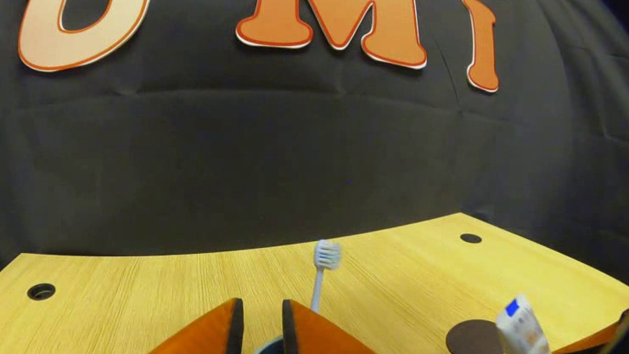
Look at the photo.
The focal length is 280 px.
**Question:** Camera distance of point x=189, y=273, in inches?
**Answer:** 15.2in

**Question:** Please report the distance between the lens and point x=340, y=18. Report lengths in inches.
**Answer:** 15.6in

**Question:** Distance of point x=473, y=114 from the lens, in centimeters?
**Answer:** 60.3cm

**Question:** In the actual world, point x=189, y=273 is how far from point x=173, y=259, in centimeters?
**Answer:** 6.0cm

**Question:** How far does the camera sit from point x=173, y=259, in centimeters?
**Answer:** 41.9cm

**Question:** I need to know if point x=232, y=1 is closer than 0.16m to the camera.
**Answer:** Nope

